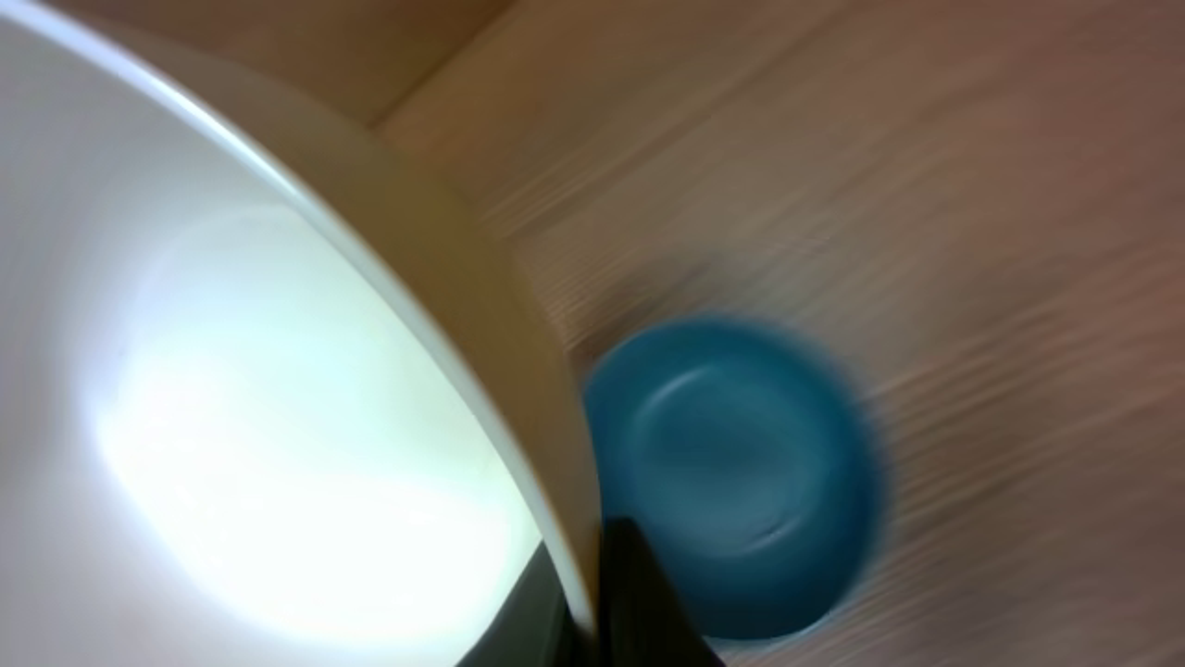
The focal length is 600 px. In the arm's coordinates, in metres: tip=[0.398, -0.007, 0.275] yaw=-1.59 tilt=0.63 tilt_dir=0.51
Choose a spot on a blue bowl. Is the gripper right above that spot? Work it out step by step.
Blue bowl: at (737, 464)
Spot straight below the gripper: (751, 435)
Error right in the picture ≈ -0.009 m
Error up in the picture ≈ -0.017 m
Picture right, in the arm's axes = (cos(yaw), sin(yaw)) = (cos(-1.59), sin(-1.59)) = (-0.019, -1.000)
Picture up, in the arm's axes = (-sin(yaw), cos(yaw)) = (1.000, -0.019)
Move = error right × picture right + error up × picture up = -0.009 × (-0.019, -1.000) + (-0.017) × (1.000, -0.019) = (-0.017, 0.009) m
New position = tip + move = (0.398, -0.007) + (-0.017, 0.009) = (0.381, 0.002) m
Length of the move = √((-0.017)² + 0.009²) = 0.019 m
Lined up (within 0.02 m)? 0.019 < 0.02, so yes
